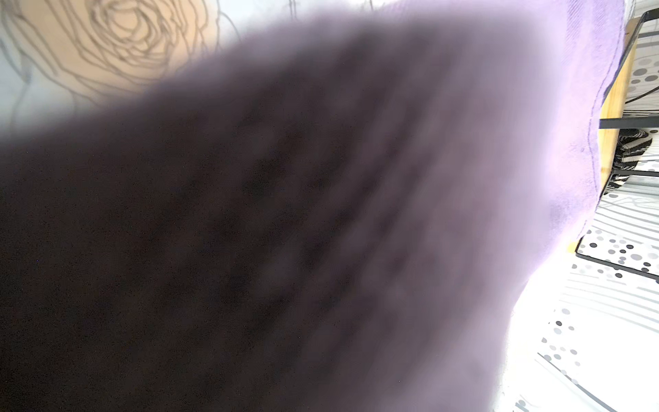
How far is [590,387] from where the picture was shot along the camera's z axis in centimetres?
48.2

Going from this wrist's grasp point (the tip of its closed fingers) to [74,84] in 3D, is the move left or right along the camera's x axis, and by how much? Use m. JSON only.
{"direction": "left", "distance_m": 0.054}

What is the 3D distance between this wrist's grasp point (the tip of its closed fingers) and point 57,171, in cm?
9.4

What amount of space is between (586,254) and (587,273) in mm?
42

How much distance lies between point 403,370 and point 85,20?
111mm

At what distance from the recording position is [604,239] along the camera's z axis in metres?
0.571

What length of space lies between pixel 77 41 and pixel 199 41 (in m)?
0.023

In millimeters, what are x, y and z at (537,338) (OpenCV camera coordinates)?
(462, 277, 515)

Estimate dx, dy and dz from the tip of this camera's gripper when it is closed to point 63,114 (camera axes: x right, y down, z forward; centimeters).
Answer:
(-5.7, -6.8, -4.7)

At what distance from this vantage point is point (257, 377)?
7.8 centimetres

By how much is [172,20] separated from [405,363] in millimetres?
163

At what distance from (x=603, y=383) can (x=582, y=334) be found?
0.084m

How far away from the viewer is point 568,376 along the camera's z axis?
1.668ft

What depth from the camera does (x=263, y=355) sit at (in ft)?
0.257

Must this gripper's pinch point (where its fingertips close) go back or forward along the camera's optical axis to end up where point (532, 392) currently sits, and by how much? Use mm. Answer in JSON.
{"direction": "forward", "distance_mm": 438}

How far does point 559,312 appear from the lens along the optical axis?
55.8cm

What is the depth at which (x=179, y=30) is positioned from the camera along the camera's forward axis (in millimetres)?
56

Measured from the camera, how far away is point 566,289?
57.0cm

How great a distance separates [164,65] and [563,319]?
825 millimetres

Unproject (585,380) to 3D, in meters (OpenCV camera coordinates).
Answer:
(0.541, 0.349, 0.490)

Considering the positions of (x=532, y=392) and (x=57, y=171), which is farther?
(x=532, y=392)

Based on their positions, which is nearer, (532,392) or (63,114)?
(63,114)

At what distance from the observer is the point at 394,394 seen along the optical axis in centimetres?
6.8

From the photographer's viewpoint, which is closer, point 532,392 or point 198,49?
point 198,49

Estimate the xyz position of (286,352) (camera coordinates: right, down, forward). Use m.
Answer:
(-0.015, 0.046, 0.078)
